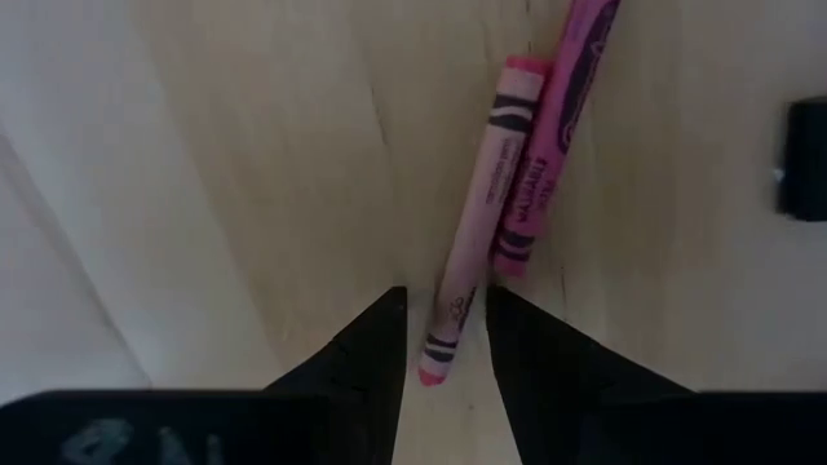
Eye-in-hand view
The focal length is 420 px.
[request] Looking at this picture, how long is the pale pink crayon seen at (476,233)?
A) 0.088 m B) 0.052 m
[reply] A
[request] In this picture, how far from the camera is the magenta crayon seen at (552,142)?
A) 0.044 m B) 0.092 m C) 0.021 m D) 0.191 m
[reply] B
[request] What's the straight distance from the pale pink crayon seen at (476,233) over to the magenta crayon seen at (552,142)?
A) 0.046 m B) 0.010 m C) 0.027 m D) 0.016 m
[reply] C
